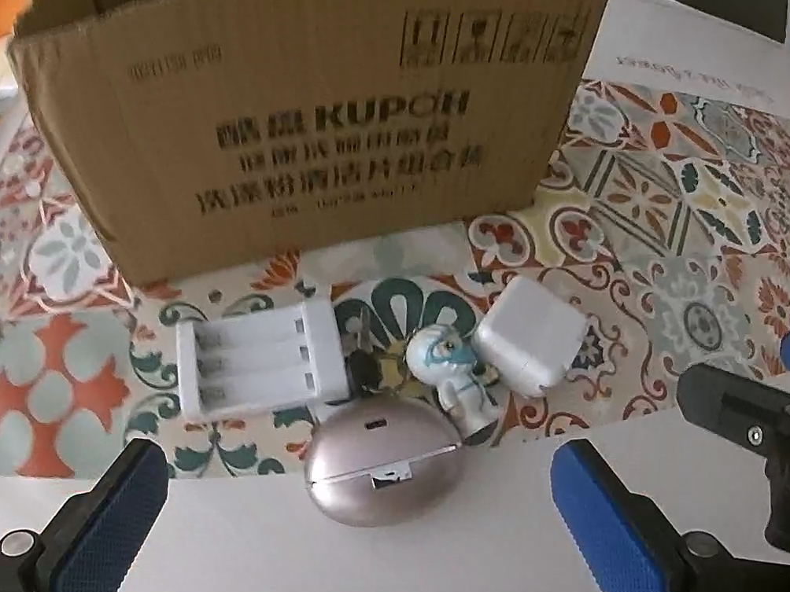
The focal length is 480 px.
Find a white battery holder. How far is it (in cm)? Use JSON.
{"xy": [270, 361], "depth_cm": 21.8}
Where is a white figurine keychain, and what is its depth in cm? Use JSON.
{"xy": [441, 357], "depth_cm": 20.0}
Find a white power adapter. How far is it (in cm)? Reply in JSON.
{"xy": [528, 336], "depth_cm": 20.1}
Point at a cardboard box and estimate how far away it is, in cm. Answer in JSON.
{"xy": [252, 80], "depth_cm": 15.4}
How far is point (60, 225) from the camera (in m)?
0.268
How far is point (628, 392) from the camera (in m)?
0.218
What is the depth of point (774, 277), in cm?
26.0
